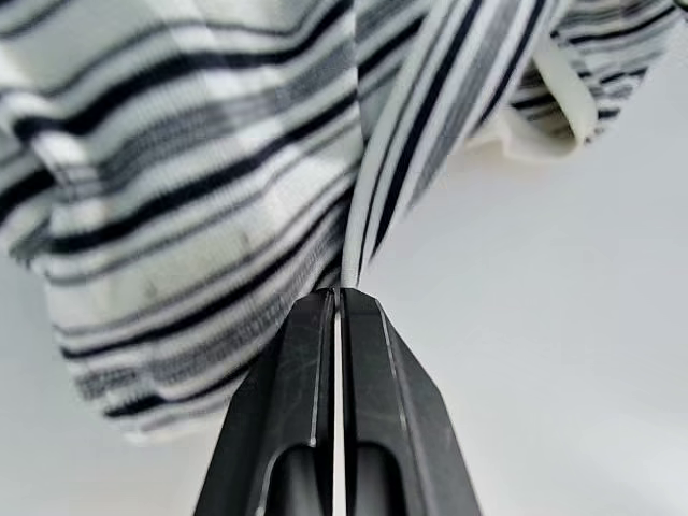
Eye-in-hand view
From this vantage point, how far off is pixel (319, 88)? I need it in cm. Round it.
9 cm

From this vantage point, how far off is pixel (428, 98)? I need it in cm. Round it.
10 cm

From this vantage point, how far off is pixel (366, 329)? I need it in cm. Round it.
7 cm

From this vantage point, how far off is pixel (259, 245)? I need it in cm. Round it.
9 cm

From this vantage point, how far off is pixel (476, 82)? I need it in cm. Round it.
10 cm

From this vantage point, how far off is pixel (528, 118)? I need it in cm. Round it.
13 cm

